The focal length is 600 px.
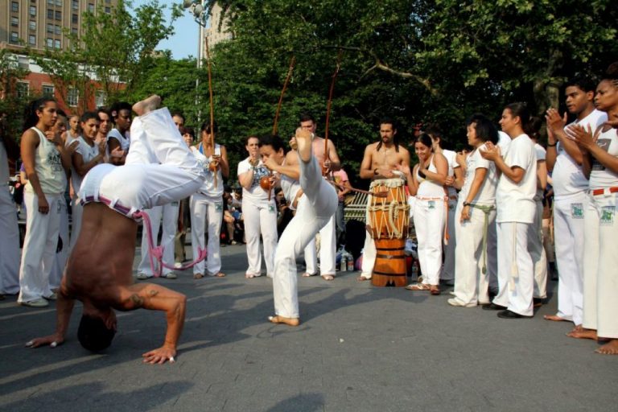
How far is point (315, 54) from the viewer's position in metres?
21.7

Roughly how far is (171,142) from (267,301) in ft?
7.81

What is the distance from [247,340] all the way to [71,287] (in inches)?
60.2

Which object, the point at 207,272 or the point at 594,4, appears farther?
the point at 594,4

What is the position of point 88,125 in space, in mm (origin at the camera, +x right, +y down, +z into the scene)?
(-2789, -1015, 7547)

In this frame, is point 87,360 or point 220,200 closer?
point 87,360

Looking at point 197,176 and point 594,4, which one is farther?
point 594,4

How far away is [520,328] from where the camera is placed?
5.68 metres

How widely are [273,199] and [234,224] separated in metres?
5.96

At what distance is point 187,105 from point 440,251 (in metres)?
20.3

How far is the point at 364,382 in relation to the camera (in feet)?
12.9

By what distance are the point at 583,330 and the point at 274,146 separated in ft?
12.7

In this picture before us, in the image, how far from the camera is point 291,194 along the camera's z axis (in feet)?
24.0

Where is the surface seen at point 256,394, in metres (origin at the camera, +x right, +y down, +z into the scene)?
(-0.33, 1.17, 3.68)

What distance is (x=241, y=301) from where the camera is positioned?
6871 millimetres

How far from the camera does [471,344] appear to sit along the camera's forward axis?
16.4 ft

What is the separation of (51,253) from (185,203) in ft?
10.9

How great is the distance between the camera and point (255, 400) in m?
3.58

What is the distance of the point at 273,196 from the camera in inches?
354

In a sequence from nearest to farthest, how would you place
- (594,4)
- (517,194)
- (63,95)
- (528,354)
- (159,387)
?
(159,387), (528,354), (517,194), (594,4), (63,95)

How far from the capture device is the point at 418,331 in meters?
5.49

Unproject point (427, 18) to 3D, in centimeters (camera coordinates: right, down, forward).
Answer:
(423, -666, 2120)

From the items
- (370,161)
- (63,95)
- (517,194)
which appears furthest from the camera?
(63,95)
